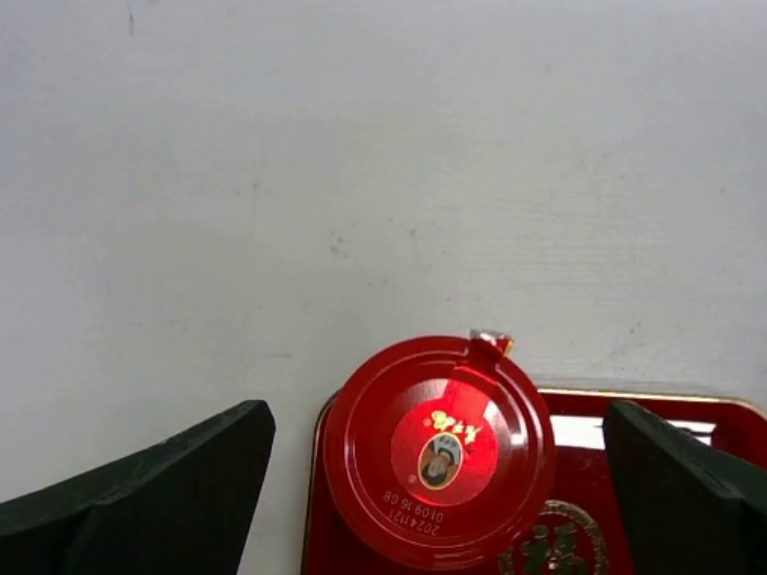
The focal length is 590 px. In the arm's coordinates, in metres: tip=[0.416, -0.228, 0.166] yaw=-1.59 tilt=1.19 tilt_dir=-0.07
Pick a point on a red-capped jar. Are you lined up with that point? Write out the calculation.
Red-capped jar: at (440, 450)
Where the gripper would land, going straight down: (429, 426)
Offset right in the image ≈ 0.003 m
Offset up in the image ≈ -0.007 m
Image right, in the arm's axes = (cos(yaw), sin(yaw)) = (cos(-1.59), sin(-1.59)) = (-0.019, -1.000)
Image up, in the arm's axes = (-sin(yaw), cos(yaw)) = (1.000, -0.019)
Move = offset right · image right + offset up · image up = 0.003 · (-0.019, -1.000) + (-0.007) · (1.000, -0.019) = (-0.007, -0.003) m
Target = tip + move = (0.416, -0.228) + (-0.007, -0.003) = (0.409, -0.231) m
Distance to move = √((-0.007)² + (-0.003)²) = 0.008 m
Lined up (within 0.02 m)? 0.008 < 0.02, so yes
